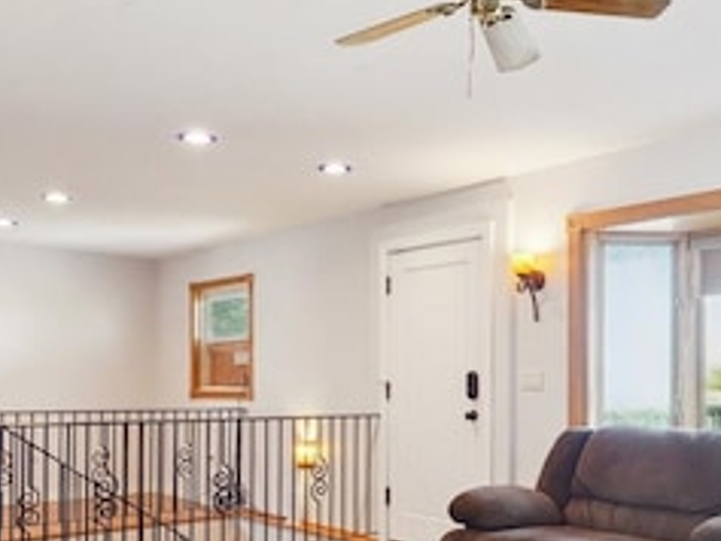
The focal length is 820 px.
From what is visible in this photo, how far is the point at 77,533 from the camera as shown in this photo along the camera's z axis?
628 cm

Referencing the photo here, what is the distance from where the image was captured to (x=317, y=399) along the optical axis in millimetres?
6657

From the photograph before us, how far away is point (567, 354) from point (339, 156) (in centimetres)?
168

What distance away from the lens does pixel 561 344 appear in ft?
15.1

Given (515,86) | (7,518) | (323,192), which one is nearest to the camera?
(515,86)

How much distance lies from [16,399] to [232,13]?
6079mm

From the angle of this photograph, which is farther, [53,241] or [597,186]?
[53,241]

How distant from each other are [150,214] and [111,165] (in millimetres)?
1442

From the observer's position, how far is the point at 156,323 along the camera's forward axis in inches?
351

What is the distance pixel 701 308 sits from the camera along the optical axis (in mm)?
4713

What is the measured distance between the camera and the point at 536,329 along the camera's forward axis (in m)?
4.77

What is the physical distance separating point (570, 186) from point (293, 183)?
1741 mm

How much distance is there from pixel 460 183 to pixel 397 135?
3.69 ft

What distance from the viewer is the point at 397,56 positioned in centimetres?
327

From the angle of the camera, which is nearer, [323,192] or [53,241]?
[323,192]

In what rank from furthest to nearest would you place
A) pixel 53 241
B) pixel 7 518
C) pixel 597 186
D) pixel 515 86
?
pixel 53 241 → pixel 7 518 → pixel 597 186 → pixel 515 86

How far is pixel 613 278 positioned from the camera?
4.72 m

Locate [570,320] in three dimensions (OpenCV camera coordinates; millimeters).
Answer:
(1200, 297, 4554)

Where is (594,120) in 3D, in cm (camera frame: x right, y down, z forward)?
(114, -70, 398)

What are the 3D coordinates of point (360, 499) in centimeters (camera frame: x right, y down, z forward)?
(2, 174, 605)

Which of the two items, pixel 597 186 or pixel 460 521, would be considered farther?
pixel 597 186

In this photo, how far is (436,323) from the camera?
5431 millimetres

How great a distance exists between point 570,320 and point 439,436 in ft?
4.19
